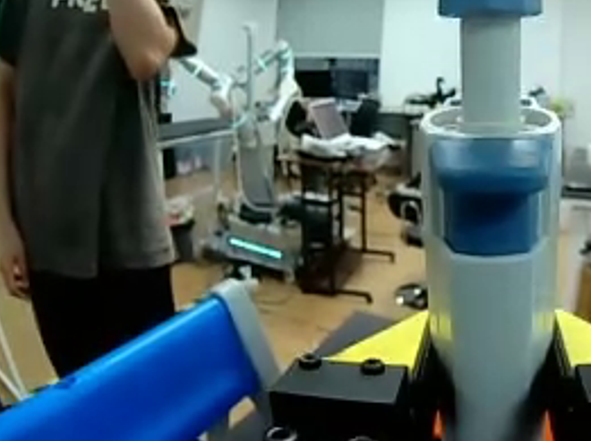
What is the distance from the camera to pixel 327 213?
2900 millimetres

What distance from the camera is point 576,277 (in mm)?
1986

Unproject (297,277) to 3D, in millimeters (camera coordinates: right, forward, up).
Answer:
(3, 2775, -321)

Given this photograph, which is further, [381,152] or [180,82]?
[180,82]

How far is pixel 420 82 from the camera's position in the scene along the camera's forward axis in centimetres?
525.4

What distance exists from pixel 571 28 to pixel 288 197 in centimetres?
349.0

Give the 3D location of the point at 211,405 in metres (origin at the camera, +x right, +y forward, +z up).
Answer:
(-0.062, 0.293, -0.117)

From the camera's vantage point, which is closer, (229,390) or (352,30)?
(229,390)

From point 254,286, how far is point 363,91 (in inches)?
147.56

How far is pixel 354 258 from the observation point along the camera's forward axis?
3.077 meters

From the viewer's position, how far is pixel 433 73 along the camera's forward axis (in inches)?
201.62

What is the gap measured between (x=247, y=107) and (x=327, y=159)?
926mm

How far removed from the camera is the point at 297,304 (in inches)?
99.02

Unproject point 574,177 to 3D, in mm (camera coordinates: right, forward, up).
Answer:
(1107, 1690, 154)

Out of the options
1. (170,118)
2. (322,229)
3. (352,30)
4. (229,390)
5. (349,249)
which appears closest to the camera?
(229,390)

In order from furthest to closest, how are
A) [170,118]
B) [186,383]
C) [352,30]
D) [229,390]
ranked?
[352,30] → [170,118] → [229,390] → [186,383]

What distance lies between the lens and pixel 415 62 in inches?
206.39

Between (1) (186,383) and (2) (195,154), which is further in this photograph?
(2) (195,154)

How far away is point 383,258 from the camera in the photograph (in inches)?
120.57

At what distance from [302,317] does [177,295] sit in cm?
74.4

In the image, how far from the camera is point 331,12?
5701 millimetres

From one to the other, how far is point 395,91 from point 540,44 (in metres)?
1.819

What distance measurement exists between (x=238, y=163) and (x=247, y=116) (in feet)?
0.977
